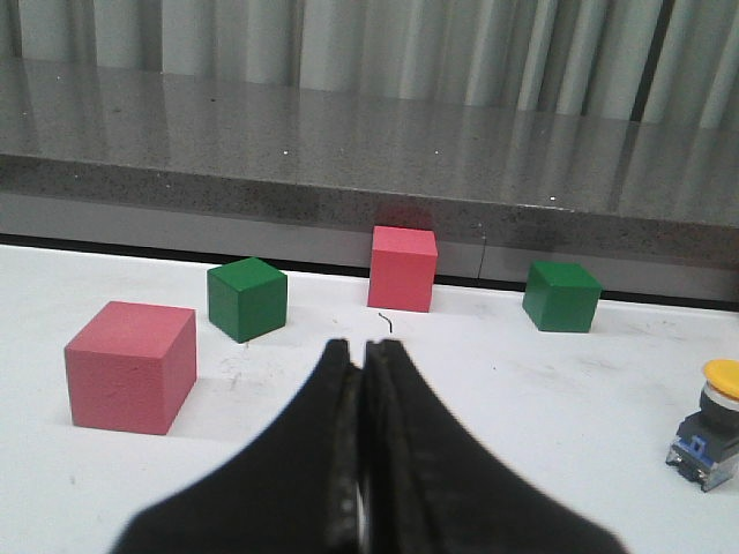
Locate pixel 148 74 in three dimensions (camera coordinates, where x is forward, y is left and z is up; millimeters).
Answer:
(1100, 428, 342)

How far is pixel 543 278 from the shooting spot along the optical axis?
520 millimetres

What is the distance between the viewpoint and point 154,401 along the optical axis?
1.149 ft

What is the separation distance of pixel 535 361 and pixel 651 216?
205 millimetres

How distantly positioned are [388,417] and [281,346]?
38.3cm

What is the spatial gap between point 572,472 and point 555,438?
0.031 meters

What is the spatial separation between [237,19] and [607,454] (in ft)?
3.355

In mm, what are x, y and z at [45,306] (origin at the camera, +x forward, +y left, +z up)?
(488, 278, -47)

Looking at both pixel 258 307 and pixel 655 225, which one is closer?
pixel 258 307

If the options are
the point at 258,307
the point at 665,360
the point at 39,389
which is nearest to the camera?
the point at 39,389

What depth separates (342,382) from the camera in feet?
0.333

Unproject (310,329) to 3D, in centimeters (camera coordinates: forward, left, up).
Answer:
(49.2, 5.3, -6.8)

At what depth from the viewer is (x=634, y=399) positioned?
44.2 centimetres

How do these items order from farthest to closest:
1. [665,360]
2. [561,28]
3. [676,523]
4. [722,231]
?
1. [561,28]
2. [722,231]
3. [665,360]
4. [676,523]

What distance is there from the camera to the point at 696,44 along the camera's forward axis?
3.631 ft

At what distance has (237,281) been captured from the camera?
457 mm

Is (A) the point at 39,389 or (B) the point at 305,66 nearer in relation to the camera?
(A) the point at 39,389

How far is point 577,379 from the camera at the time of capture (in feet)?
1.513

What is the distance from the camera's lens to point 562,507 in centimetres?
6.5

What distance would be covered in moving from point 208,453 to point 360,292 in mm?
243

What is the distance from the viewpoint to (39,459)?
33.5cm

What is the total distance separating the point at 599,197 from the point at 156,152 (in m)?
0.473

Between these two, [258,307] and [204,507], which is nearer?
[204,507]
